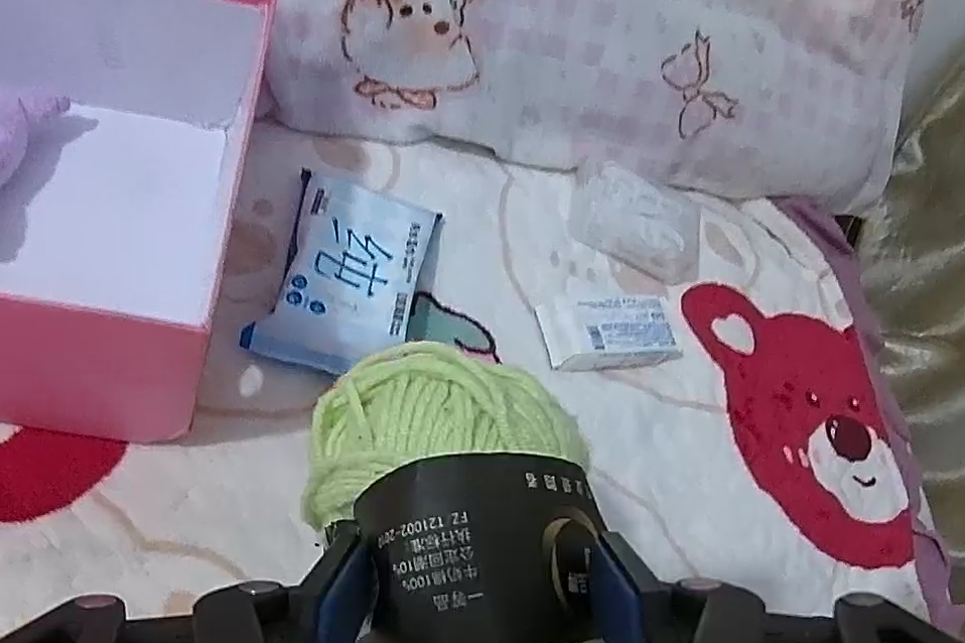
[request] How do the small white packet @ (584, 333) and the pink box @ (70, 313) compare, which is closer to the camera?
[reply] The pink box.
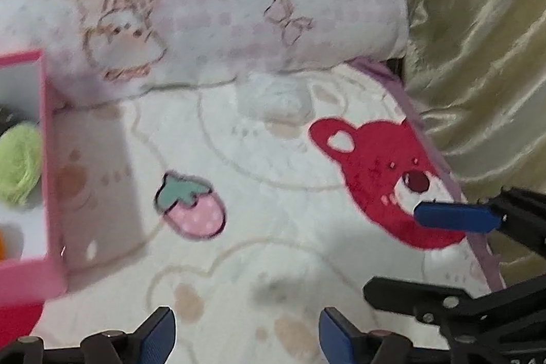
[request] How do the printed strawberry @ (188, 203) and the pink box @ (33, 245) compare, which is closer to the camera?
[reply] The pink box.
